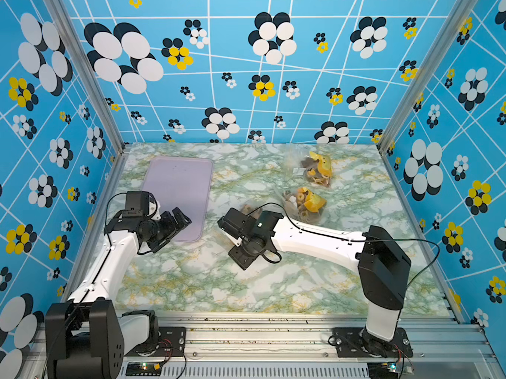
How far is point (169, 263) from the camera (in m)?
0.902
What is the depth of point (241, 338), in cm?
76.8
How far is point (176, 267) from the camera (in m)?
0.887
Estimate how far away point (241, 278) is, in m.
0.866
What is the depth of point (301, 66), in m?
0.985
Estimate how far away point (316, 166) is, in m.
1.095
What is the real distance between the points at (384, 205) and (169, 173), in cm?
85.0
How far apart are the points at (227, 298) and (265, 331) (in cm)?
13.9
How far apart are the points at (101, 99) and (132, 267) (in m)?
0.636
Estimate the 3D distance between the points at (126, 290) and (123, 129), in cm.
66.7
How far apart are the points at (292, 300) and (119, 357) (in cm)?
53.1
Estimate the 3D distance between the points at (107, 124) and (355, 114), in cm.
103.6
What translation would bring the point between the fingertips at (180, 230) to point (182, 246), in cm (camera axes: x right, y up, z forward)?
-0.9, -6.9, 7.7
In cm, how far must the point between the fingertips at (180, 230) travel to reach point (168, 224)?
10.4
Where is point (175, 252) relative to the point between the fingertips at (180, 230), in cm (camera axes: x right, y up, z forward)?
-2.9, -8.7, 6.3
